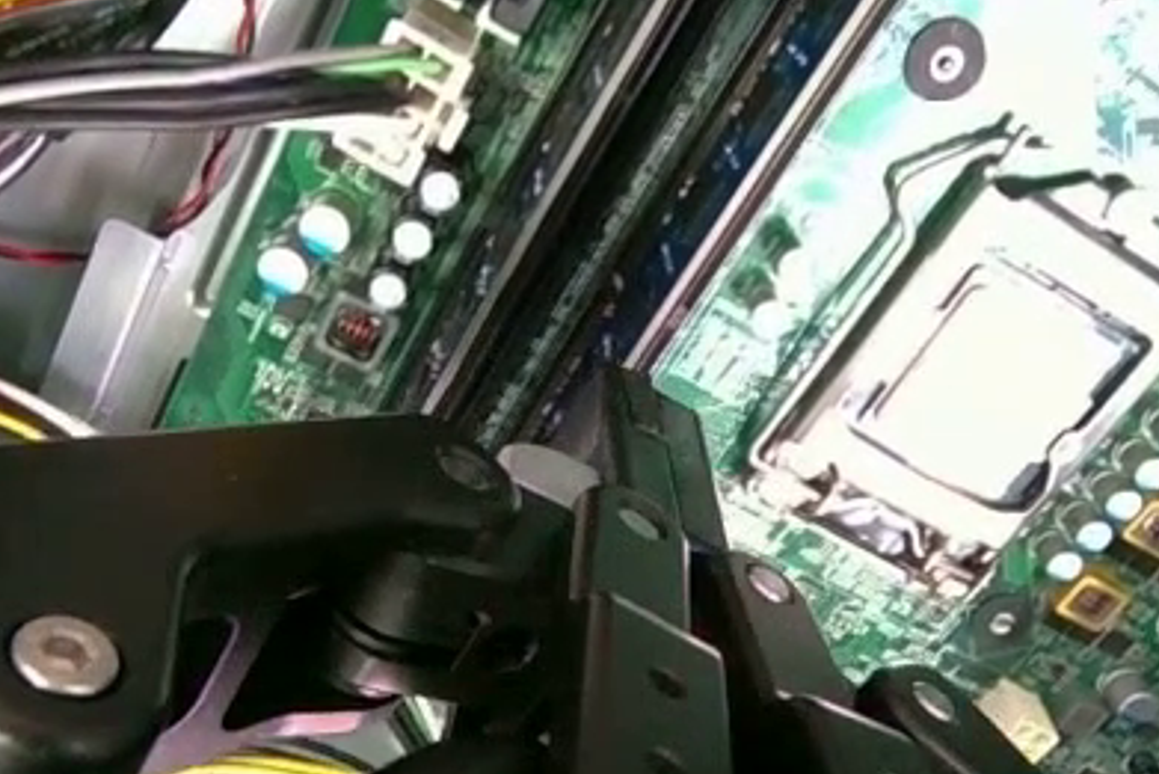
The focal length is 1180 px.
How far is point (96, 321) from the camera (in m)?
0.20
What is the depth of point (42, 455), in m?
0.09
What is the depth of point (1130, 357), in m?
0.19
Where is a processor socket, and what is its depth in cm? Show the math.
Position in the image: (1024, 327)
Edge pixels: (846, 537), (1101, 229)
Apparent size = sqrt((1101 - 846)**2 + (537 - 229)**2) = 400 px
Physical size ~ 6.6 cm
Distance = focal length * physical size / apparent size = 1180 * 6.6 / 400 = 19.5 cm
